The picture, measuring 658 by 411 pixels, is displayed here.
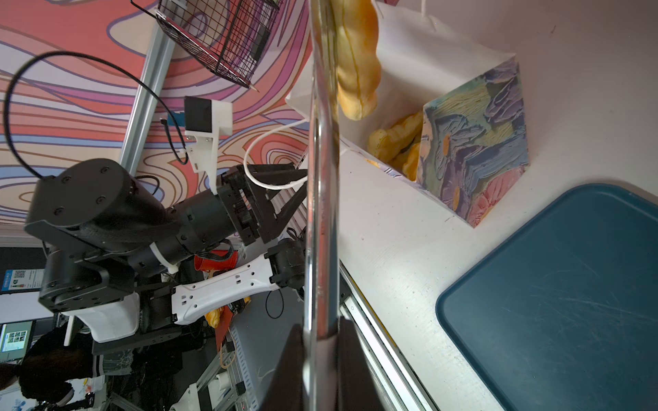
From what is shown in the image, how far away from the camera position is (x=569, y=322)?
0.916 feet

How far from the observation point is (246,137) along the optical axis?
60.1 centimetres

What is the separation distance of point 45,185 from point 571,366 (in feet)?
1.81

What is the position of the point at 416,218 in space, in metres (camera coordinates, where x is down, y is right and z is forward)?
(0.022, 0.182, 0.427)

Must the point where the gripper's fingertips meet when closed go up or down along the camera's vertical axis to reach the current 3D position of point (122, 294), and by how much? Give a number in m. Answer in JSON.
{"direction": "down", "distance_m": 0.038}

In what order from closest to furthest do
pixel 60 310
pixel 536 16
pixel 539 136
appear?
pixel 60 310, pixel 539 136, pixel 536 16

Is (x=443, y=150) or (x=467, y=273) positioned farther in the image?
(x=467, y=273)

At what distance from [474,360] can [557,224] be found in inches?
8.22

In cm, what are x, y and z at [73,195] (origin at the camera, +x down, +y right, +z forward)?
(-0.7, -18.4, 17.3)

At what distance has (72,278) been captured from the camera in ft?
0.70

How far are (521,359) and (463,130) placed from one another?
307 mm

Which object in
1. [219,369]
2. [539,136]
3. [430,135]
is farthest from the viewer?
[219,369]

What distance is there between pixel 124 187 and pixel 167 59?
1.122ft

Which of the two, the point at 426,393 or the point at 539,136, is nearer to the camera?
the point at 539,136

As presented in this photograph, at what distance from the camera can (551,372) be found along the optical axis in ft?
0.93

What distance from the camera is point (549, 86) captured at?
32.6 cm

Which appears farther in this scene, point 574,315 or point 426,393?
point 426,393

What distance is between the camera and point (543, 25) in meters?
0.34

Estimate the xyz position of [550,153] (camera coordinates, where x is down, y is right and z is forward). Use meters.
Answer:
(-0.067, 0.318, 0.315)

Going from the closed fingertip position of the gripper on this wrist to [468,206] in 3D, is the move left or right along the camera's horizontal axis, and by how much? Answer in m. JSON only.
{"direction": "right", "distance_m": 0.188}

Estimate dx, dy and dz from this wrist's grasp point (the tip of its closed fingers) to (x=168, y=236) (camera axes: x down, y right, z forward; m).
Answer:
(-0.022, -0.151, 0.137)

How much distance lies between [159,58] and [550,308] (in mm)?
690

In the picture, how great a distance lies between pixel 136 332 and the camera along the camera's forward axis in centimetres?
39.5

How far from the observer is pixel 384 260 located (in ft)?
1.50

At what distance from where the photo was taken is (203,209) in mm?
243

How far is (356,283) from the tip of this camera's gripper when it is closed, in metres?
0.42

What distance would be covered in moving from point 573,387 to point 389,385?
0.819 ft
